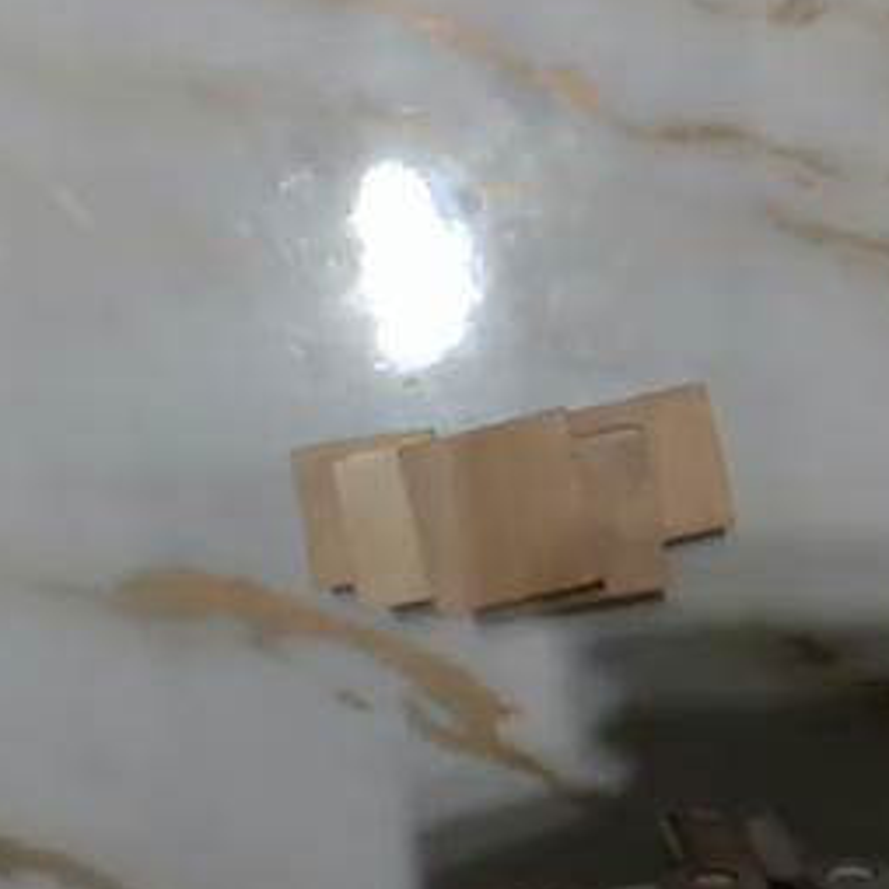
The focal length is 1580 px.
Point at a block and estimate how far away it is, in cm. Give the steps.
Pixel: (666, 418)
Opposite edges: (637, 401), (670, 537)
Apparent size = sqrt((670 - 637)^2 + (537 - 401)^2) = 140 px
True size ≈ 2.9 cm
Distance = focal length * true size / apparent size = 1580 * 2.9 / 140 = 32.7 cm
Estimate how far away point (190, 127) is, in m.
0.35
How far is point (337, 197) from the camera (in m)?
0.35
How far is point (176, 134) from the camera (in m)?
0.35
